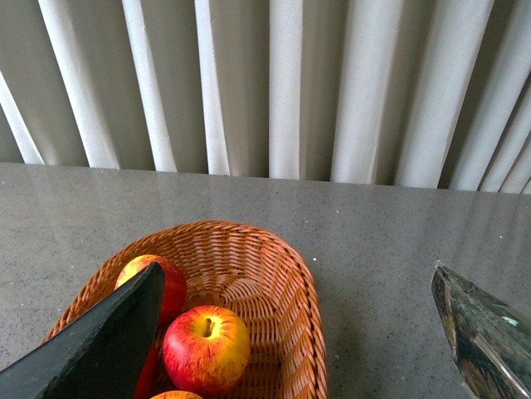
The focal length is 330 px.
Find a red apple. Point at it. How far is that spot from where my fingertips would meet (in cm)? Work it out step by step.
Where the fingertips would meet: at (293, 274), depth ≈ 10.2 cm
Red apple: at (205, 344), depth ≈ 26.0 cm
Forward = object depth − fingertip depth = 26.0 − 10.2 = 15.8 cm
Right of the fingertips ≈ -5.5 cm
Down from the fingertips ≈ 8.8 cm
Distance = √(forward² + right² + down²) = √(15.8² + (-5.5)² + 8.8²) = 18.9 cm
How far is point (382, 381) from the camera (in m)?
0.321
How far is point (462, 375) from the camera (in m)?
0.084
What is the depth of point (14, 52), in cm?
60.6
